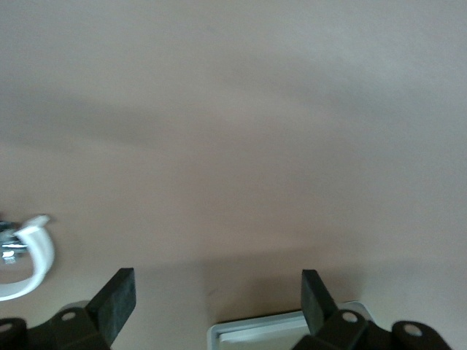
The drawer located at column 276, row 324 — left of the gripper or not?
no

How far past the fingertips, in the pointing direction, is the drawer located at column 276, row 324? In inches, please.
about 12.2 inches

